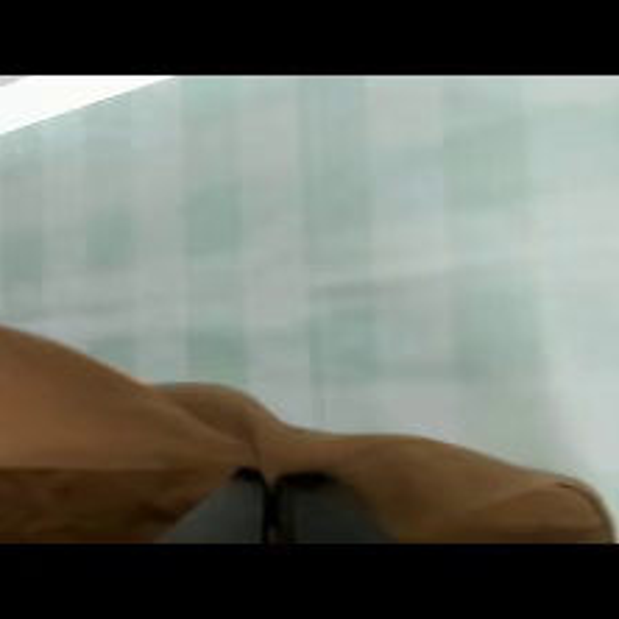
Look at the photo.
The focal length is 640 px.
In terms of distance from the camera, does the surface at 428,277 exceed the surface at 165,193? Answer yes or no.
no
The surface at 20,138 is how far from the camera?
45.2 cm
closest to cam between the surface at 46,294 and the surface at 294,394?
the surface at 294,394
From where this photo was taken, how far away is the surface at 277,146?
37.3 cm
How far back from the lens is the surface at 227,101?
38.8 cm
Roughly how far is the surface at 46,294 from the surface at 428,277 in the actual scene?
26.2 cm
